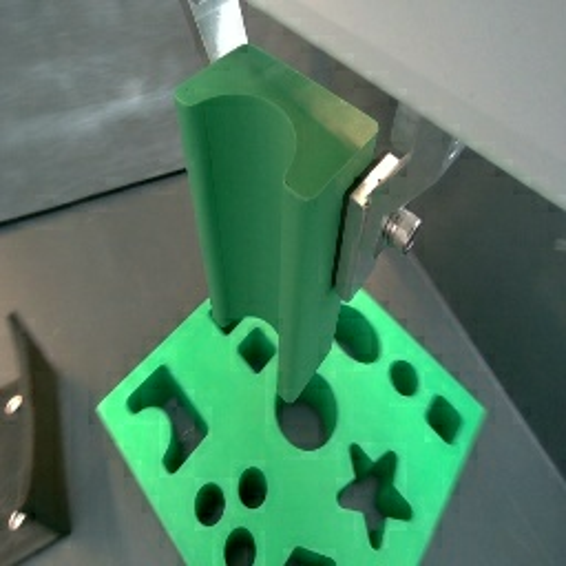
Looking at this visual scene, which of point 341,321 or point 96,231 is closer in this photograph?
point 341,321

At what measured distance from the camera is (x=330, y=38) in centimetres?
7.8

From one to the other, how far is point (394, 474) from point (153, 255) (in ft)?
1.005

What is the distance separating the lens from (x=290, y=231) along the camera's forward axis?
10.3 centimetres

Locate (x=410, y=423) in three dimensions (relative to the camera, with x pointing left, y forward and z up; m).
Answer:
(-0.110, 0.284, -0.087)

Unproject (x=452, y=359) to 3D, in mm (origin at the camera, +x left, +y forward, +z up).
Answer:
(-190, 372, -62)

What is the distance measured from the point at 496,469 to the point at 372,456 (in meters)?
0.144

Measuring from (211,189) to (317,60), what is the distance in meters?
0.418

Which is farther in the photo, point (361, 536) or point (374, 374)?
point (374, 374)

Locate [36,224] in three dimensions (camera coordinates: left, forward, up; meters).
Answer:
(0.290, 0.413, 0.053)

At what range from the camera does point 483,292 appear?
365mm

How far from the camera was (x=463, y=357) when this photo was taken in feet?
1.227

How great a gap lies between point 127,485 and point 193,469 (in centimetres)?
8.0

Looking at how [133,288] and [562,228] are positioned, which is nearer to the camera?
[562,228]

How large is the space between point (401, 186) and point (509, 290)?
311 millimetres

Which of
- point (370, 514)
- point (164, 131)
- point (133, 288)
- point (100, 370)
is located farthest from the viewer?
point (164, 131)

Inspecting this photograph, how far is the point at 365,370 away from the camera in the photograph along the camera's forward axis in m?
0.302

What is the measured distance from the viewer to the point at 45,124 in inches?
16.19

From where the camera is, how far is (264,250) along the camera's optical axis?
0.157m

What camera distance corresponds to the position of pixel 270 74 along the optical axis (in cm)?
12.3

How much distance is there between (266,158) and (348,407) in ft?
0.670

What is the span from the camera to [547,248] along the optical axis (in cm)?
30.9

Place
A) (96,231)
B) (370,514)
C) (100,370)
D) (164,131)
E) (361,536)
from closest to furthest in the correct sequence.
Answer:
(361,536) < (370,514) < (100,370) < (96,231) < (164,131)
